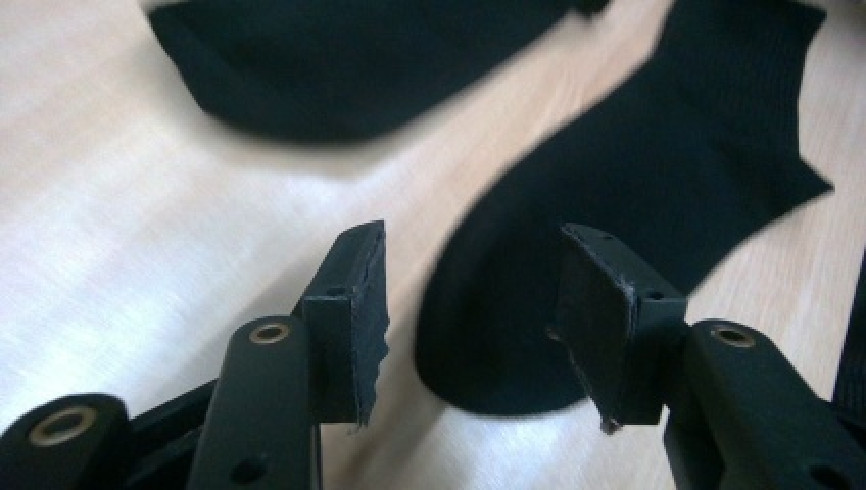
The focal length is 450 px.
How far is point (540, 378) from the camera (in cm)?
13.0
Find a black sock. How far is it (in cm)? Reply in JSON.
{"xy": [675, 170], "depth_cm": 17.4}
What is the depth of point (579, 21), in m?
0.199
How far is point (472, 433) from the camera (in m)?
0.121
